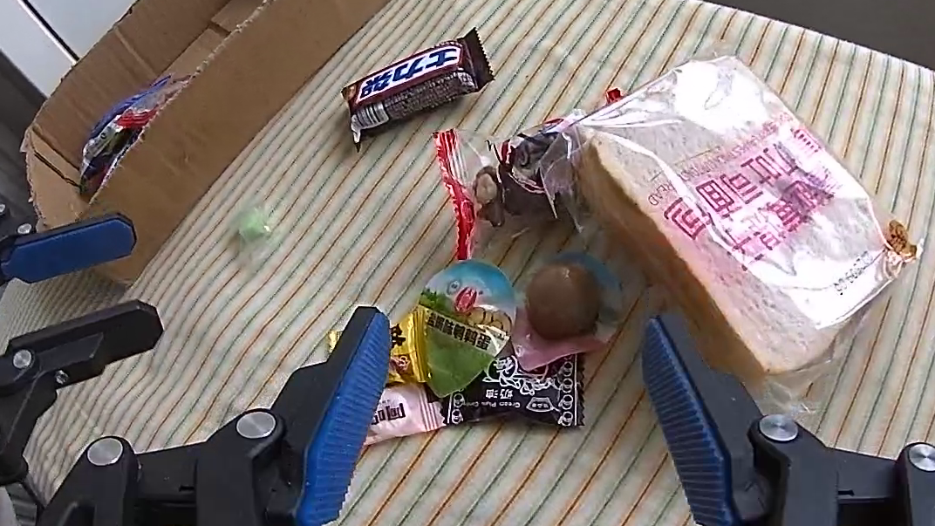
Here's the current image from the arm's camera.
Would a gripper entering from the right border of the photo reach the bread bag at pixel (753, 201) sooner than one entering from the left border?
Answer:
Yes
Would cropping away the right half of this picture keep the bread bag at pixel (753, 201) in view?
Answer:
No
